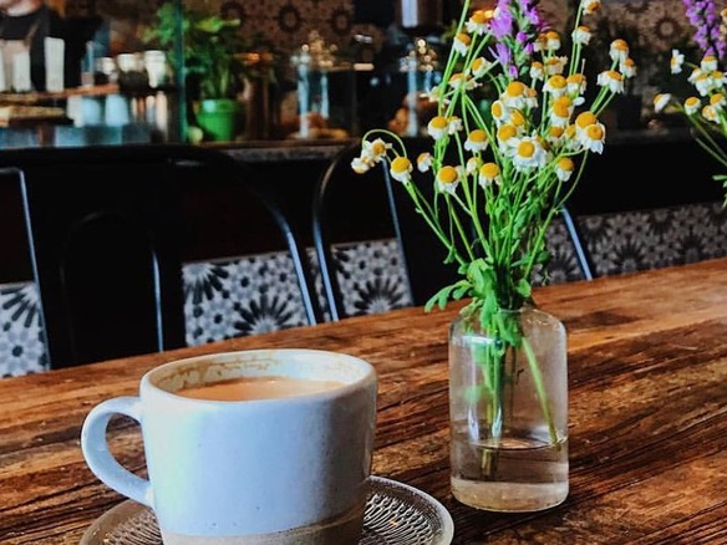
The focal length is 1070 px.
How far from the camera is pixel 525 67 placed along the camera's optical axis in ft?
2.16

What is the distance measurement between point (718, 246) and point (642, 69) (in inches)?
36.3

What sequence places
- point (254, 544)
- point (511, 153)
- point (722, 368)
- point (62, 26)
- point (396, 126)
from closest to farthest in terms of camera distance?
point (254, 544)
point (511, 153)
point (722, 368)
point (62, 26)
point (396, 126)

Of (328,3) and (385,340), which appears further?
(328,3)

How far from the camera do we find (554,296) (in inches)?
54.7

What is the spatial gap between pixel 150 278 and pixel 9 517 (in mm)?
683

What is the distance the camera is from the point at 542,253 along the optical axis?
0.62 metres

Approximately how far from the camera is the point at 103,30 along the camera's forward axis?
2.43 meters

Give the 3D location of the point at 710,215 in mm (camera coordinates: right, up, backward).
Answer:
(1156, 189, -3579)

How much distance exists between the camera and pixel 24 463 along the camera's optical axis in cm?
72

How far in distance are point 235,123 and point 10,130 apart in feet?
1.93

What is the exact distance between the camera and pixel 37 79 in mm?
2315

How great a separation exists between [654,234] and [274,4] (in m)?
1.42

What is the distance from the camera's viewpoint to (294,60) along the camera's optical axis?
2.90m

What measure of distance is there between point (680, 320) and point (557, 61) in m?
0.60

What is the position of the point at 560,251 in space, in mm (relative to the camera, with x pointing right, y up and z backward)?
(570, 59, -3098)

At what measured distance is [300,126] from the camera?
2811mm

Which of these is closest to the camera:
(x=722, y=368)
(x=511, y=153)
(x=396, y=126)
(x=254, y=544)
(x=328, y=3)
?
(x=254, y=544)

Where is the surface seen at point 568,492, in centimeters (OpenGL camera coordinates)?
(12, -13, -63)

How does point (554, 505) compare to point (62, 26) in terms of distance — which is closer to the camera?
point (554, 505)

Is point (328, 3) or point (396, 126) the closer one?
point (396, 126)

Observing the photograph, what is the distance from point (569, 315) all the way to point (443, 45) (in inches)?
85.1

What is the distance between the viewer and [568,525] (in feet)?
1.92
